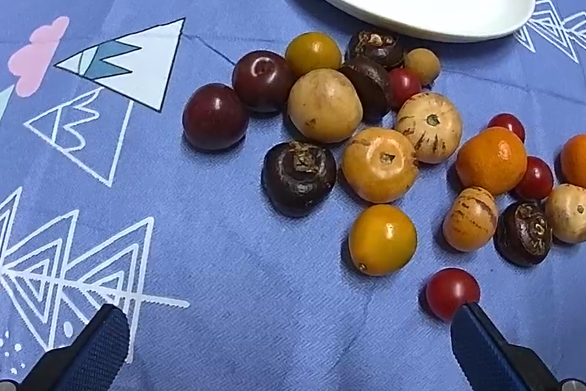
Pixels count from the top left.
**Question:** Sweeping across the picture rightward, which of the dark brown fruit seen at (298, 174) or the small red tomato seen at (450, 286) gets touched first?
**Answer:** the dark brown fruit

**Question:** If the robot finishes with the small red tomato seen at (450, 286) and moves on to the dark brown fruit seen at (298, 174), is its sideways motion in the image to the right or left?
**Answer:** left

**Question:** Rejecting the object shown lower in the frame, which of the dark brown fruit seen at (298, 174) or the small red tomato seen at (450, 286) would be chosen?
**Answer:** the dark brown fruit

